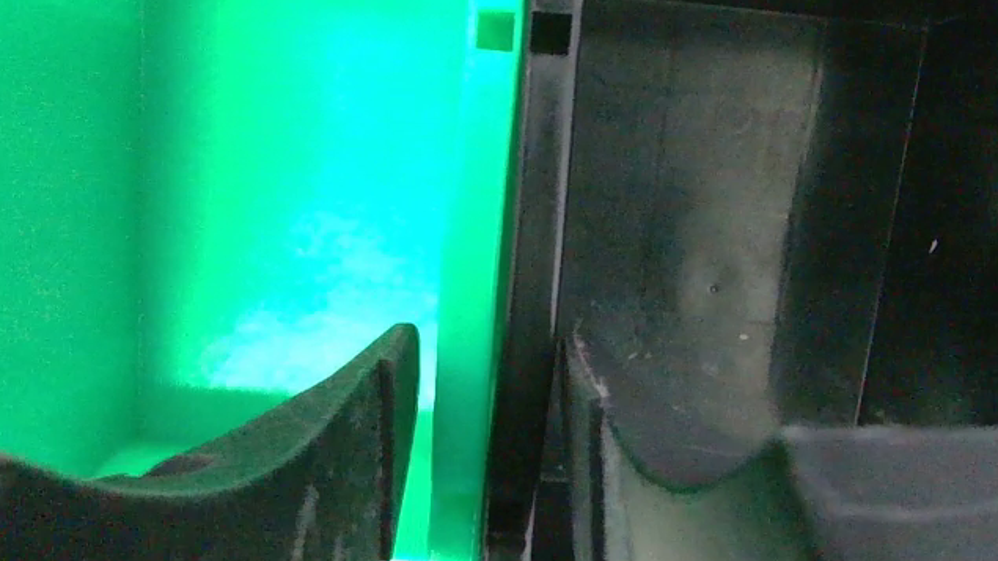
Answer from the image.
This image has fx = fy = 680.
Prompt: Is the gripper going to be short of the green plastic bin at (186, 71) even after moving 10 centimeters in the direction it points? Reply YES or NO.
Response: NO

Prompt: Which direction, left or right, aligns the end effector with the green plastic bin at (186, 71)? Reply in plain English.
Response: Measured against the claw, the green plastic bin at (186, 71) lies left.

